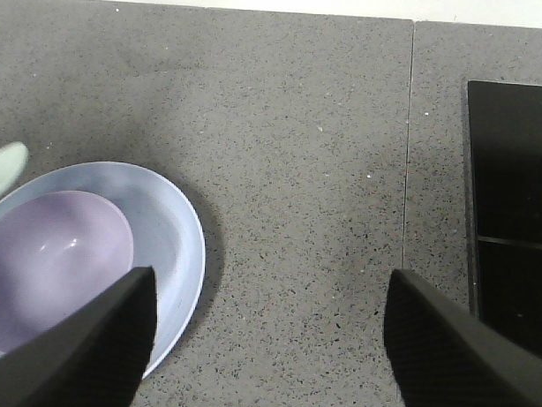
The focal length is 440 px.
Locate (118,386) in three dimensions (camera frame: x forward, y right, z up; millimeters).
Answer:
(96, -33, -39)

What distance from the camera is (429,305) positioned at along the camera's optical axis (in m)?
0.096

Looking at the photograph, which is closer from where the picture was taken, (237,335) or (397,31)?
(237,335)

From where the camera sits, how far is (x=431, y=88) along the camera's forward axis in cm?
48.8

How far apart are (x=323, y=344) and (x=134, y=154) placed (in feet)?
0.903

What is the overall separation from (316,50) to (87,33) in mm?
312

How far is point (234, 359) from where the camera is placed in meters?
0.345

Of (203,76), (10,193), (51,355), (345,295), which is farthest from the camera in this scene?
(203,76)

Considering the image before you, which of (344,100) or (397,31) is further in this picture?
(397,31)

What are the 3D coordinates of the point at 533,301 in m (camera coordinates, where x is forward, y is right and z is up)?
(0.353, 0.210, -0.078)

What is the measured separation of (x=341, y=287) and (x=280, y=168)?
139 mm

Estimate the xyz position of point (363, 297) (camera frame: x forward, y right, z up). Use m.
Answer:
(0.365, 0.077, -0.079)

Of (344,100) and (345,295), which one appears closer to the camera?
(345,295)

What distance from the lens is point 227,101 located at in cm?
50.0

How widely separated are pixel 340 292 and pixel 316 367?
6.4 cm

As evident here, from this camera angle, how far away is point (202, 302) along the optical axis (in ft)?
1.226

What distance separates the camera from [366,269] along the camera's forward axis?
37.8cm

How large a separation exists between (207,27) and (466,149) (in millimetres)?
360

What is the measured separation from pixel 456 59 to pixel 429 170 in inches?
6.70

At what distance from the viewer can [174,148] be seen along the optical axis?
1.534ft

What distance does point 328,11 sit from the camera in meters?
0.572

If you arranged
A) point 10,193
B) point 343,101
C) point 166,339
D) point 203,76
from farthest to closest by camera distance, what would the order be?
1. point 203,76
2. point 343,101
3. point 10,193
4. point 166,339

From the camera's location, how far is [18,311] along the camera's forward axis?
365mm
